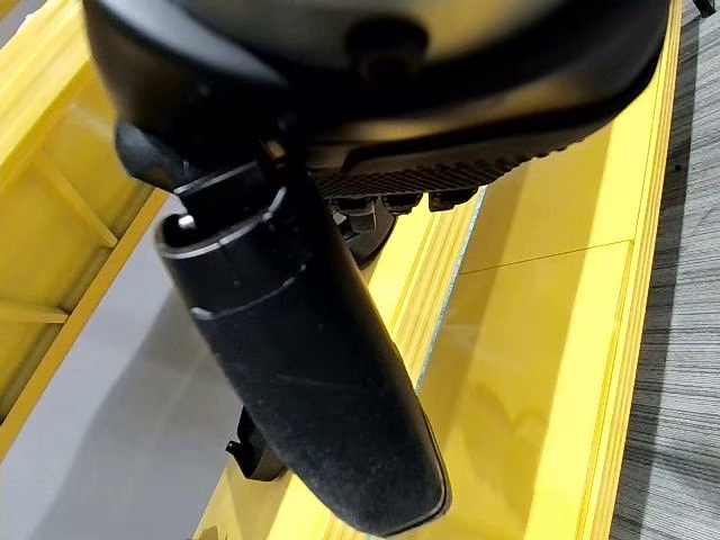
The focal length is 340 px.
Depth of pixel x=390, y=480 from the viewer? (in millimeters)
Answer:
72 millimetres
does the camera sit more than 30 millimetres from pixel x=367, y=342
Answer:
yes
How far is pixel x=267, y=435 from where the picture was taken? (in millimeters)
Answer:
66 millimetres
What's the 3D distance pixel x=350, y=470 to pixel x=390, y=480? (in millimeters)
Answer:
10 millimetres
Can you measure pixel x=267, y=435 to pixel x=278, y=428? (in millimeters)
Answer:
5 millimetres
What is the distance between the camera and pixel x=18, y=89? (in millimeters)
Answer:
265 millimetres
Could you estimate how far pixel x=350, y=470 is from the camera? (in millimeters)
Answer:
68 millimetres
